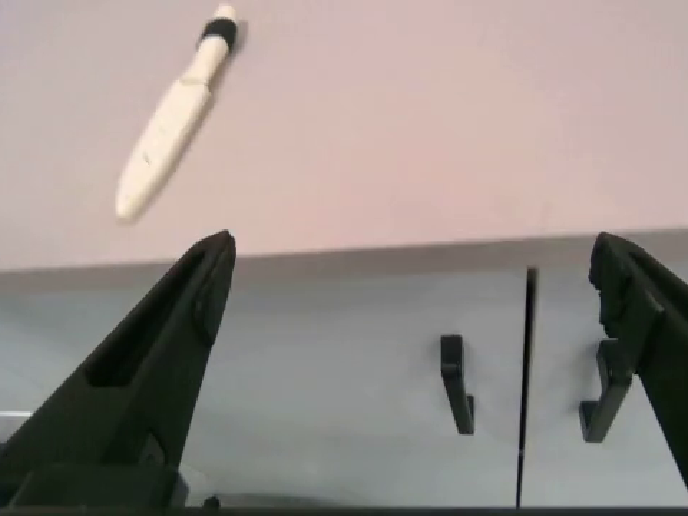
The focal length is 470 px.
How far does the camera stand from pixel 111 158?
0.907 ft

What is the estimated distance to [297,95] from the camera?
0.264 meters

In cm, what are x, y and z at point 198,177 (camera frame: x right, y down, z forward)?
(-7.3, -4.1, 24.3)

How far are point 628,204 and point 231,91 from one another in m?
0.225

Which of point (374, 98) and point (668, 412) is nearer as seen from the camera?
point (668, 412)

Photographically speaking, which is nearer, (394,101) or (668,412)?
(668,412)

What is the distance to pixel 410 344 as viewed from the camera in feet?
0.898

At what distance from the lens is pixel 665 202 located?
160 millimetres

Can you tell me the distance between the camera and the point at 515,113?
0.682 ft

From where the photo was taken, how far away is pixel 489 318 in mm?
238

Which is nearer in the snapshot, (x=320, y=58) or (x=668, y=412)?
(x=668, y=412)

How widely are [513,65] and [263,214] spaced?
146 millimetres

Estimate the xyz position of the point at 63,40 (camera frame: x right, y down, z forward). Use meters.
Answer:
(-0.236, -0.184, 0.414)

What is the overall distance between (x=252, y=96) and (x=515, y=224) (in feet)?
0.577

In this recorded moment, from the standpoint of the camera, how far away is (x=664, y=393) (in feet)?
0.289

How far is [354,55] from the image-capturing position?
0.898 feet

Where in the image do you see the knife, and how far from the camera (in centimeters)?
(179, 111), 27.0 centimeters

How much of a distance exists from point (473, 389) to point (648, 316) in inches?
8.99
